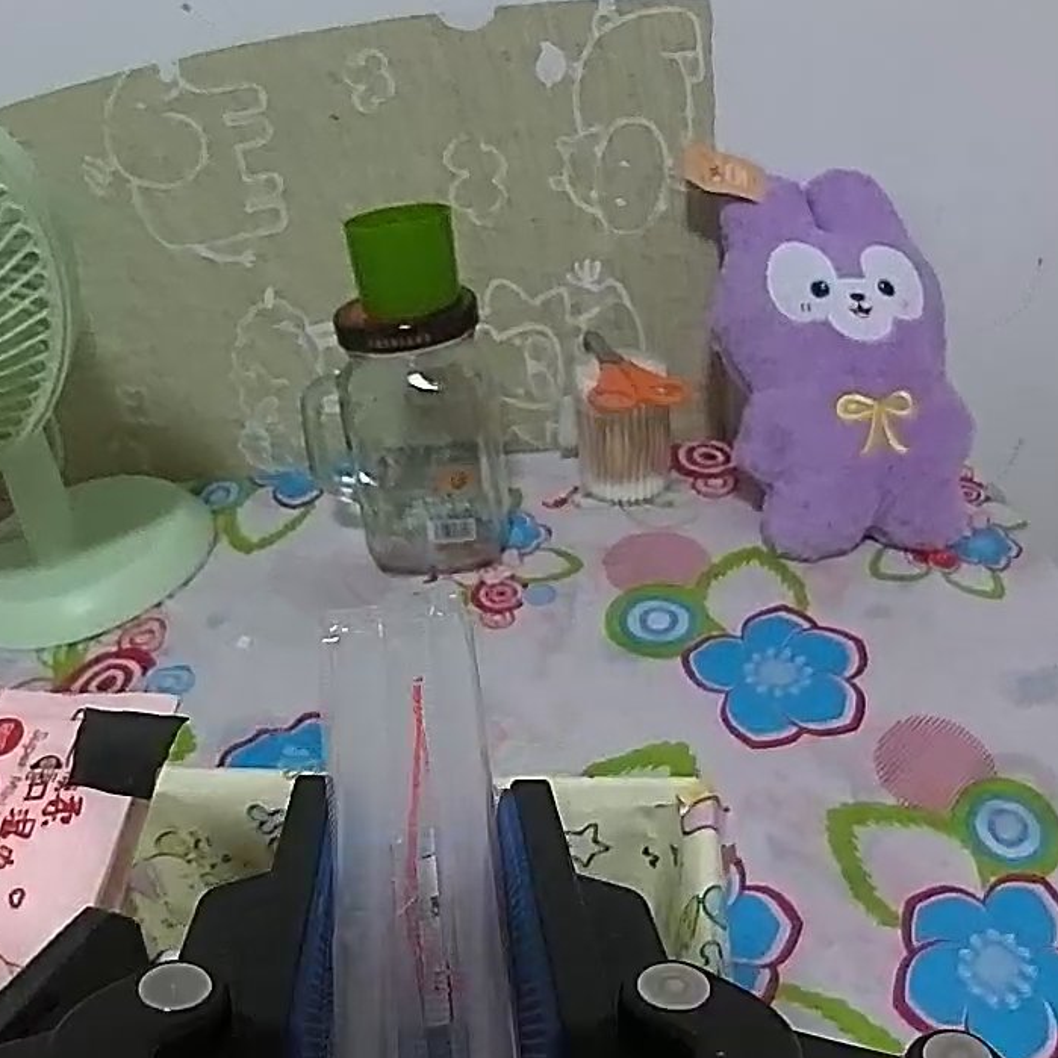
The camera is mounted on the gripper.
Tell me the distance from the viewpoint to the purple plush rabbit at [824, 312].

43.5 centimetres

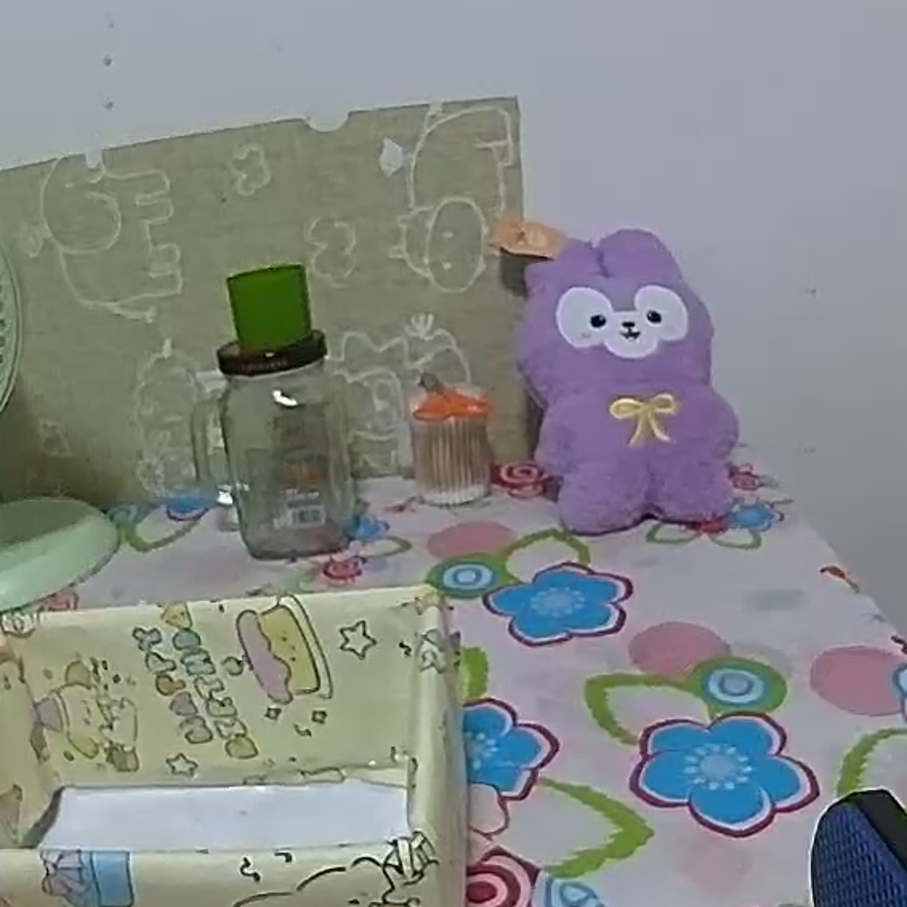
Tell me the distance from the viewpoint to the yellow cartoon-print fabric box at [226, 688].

39.7 centimetres

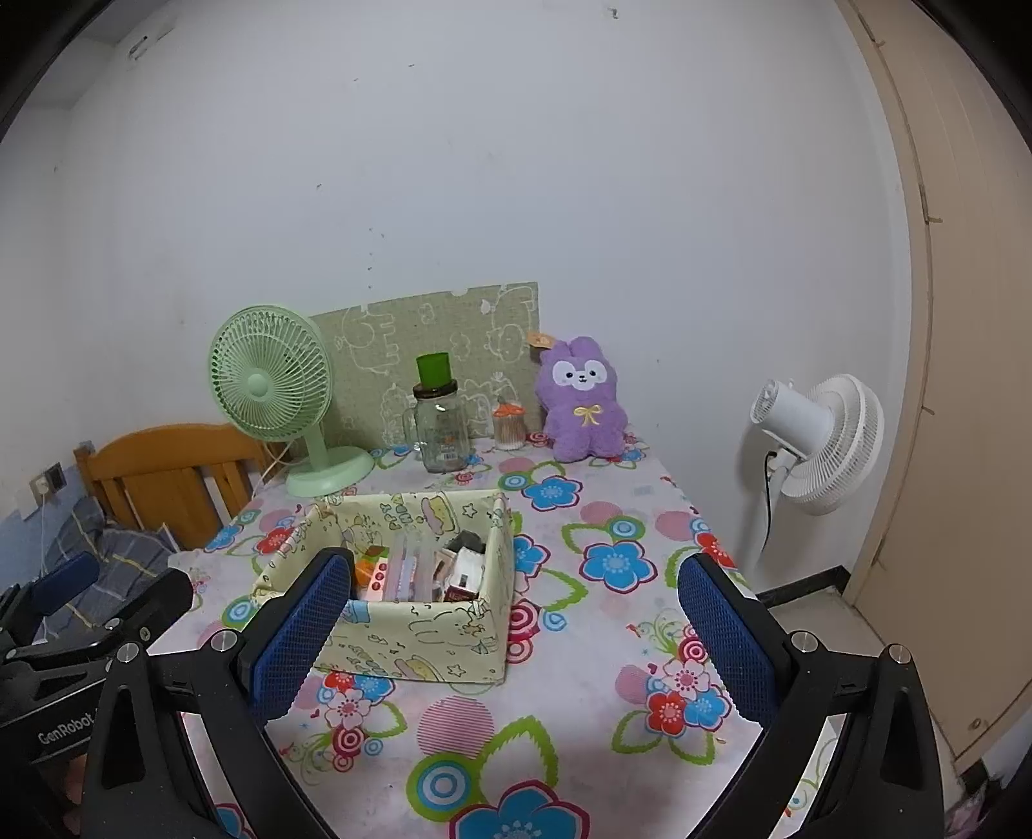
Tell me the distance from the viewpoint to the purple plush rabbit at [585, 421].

60.9 centimetres

